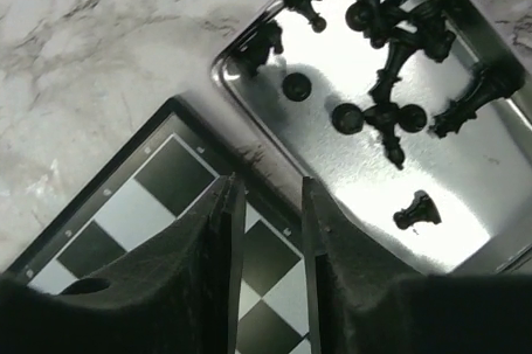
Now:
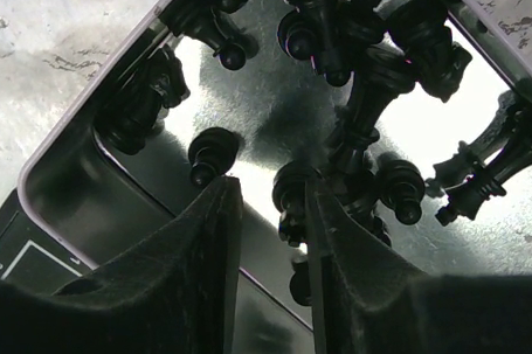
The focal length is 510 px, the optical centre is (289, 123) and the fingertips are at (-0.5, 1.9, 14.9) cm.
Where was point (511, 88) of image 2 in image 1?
[479, 59]
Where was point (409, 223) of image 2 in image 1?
[417, 132]
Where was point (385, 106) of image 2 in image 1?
[407, 58]
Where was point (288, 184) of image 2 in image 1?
[341, 108]
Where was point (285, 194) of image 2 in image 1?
[339, 114]
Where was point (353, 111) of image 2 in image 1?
[388, 60]
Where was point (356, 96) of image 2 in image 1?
[390, 50]
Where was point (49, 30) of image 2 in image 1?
[205, 5]
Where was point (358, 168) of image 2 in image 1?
[385, 98]
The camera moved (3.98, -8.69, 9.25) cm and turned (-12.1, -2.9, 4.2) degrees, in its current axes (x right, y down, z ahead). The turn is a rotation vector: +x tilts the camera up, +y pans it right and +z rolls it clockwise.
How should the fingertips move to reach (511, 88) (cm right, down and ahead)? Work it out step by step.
Match in image 1: (479, 59)
Lens distortion: small
Without the rotation = (479, 59) rotated by (12.1, 2.9, -4.2) degrees = (511, -74)
Disparity in y = -74 - 88 = -162 px
Pixels from centre = -74 - 123 = -197 px
Depth = (focal length * move down - pixels from centre * move ahead) / disparity = (510 * (-8.69) - (-197) * 9.25) / (-162) = (-4431.9 - (-1822.25)) / (-162) = -2609.65 / (-162) = 16.1 cm
Right of the camera = (x - centre x) * depth / focal length = (511 - 289) * 16.1 / 510 = 7.0 cm
Down from the camera = (y - centre y) * depth / focal length = (88 - 123) * 16.1 / 510 = -1.1 cm
Offset = (right, down, depth) - fingertips = (7.0, -1.1, 16.1) - (-0.5, 1.9, 14.9) = (7.5, -3.0, 1.2) cm
If I closed now, would that point be between the fingertips? no
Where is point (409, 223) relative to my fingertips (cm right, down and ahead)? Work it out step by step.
Match in image 1: (417, 132)
Lens distortion: small
Without the rotation = (417, 132) rotated by (12.1, 2.9, -4.2) degrees = (444, 12)
Disparity in y = 12 - 223 = -211 px
Pixels from centre = 12 - 123 = -111 px
Depth = (focal length * move down - pixels from centre * move ahead) / disparity = (510 * (-8.69) - (-111) * 9.25) / (-211) = (-4431.9 - (-1026.75)) / (-211) = -3405.15 / (-211) = 16.1 cm
Right of the camera = (x - centre x) * depth / focal length = (409 - 289) * 16.1 / 510 = 3.8 cm
Down from the camera = (y - centre y) * depth / focal length = (223 - 123) * 16.1 / 510 = 3.2 cm
Offset = (right, down, depth) - fingertips = (3.8, 3.2, 16.1) - (-0.5, 1.9, 14.9) = (4.3, 1.3, 1.2) cm
If I closed now, would that point be between the fingertips? maybe
